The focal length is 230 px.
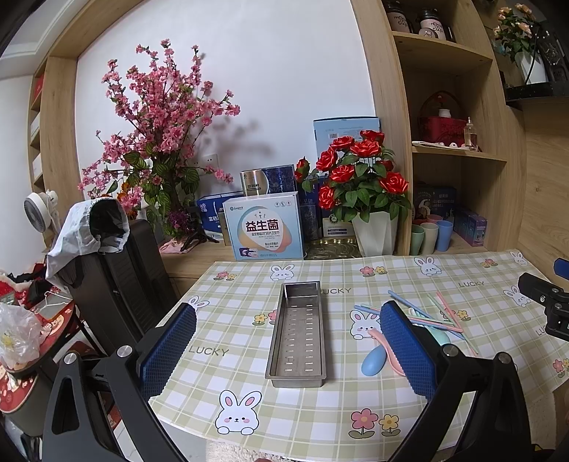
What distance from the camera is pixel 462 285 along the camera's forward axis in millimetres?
466

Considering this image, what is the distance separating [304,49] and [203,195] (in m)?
0.900

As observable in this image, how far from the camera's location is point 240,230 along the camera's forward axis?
2.733ft

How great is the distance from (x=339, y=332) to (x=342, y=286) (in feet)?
0.574

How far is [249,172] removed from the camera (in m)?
0.865

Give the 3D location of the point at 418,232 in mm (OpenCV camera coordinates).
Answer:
(468, 3, 690)

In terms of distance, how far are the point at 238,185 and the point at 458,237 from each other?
1063 millimetres

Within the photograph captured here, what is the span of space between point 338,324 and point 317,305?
0.281ft

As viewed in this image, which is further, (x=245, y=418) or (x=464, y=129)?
(x=464, y=129)

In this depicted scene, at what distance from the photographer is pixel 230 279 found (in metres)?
0.690

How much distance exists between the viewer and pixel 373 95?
79.6 centimetres

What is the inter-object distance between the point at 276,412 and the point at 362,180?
578 mm

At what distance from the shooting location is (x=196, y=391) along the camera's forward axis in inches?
12.26

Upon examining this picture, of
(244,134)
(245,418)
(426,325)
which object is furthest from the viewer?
(244,134)

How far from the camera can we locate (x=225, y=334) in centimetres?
45.9

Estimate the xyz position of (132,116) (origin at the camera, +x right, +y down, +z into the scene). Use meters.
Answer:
(-0.649, -0.497, 0.718)

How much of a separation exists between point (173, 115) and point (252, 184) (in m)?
0.446

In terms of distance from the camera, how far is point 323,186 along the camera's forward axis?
67.5 cm

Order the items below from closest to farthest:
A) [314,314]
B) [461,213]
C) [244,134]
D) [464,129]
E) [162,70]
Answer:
1. [314,314]
2. [464,129]
3. [162,70]
4. [461,213]
5. [244,134]

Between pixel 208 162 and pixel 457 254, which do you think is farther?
pixel 208 162

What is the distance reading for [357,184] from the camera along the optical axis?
1.926 ft

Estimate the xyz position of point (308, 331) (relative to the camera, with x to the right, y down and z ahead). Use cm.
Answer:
(5.1, 21.2, 44.3)
